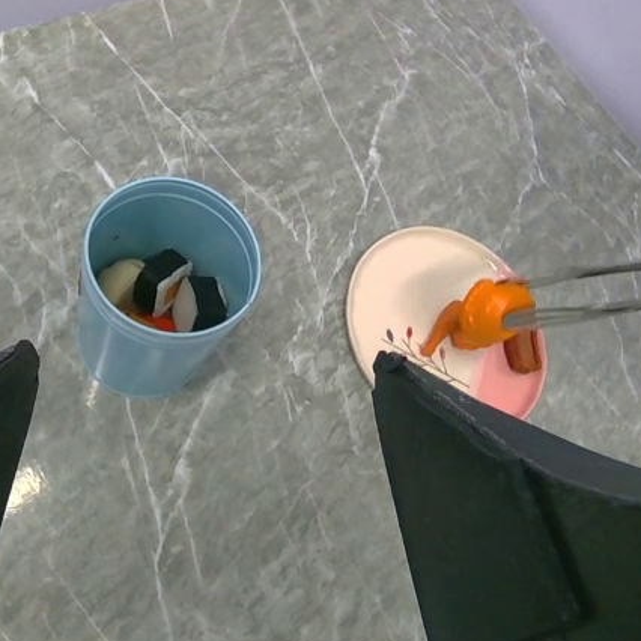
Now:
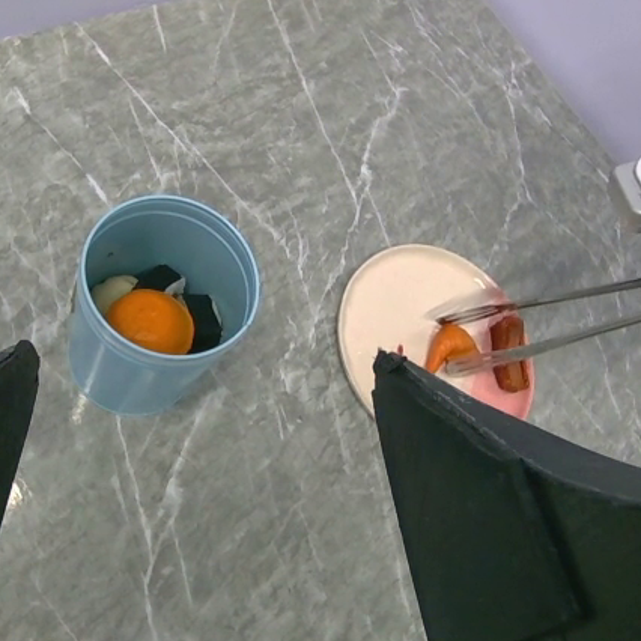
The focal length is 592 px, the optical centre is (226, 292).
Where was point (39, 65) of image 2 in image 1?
[47, 55]
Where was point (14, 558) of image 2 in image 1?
[27, 536]
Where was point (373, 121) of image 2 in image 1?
[382, 104]
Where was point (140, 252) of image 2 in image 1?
[146, 235]
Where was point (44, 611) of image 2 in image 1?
[57, 587]
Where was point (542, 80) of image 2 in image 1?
[556, 59]
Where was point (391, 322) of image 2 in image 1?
[400, 304]
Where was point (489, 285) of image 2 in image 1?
[501, 266]
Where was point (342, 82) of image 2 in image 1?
[350, 65]
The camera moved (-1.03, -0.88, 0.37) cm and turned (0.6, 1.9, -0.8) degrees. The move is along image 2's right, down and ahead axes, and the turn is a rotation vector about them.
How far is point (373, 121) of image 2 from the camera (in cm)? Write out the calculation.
Match in image 1: (382, 104)
Lens distortion: small
With the camera's turn undone = (382, 104) rotated by (-0.6, -1.9, 0.8) degrees = (363, 114)
Shift in x = 363 - 373 = -10 px
Pixels from centre = 363 - 226 = 137 px
Depth = (focal length * move right - pixels from centre * move ahead) / shift = (592 * (-1.03) - 137 * 0.37) / (-10) = (-609.76 - 50.69) / (-10) = -660.45 / (-10) = 66.0 cm
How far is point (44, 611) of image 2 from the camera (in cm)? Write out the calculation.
Match in image 1: (57, 587)
Lens distortion: small
With the camera's turn undone = (57, 587) rotated by (-0.6, -1.9, 0.8) degrees = (30, 595)
Shift in y = 595 - 611 = -16 px
Pixels from centre = 595 - 292 = 303 px
Depth = (focal length * move down - pixels from centre * move ahead) / shift = (592 * (-0.88) - 303 * 0.37) / (-16) = (-520.96 - 112.11) / (-16) = -633.07 / (-16) = 39.6 cm
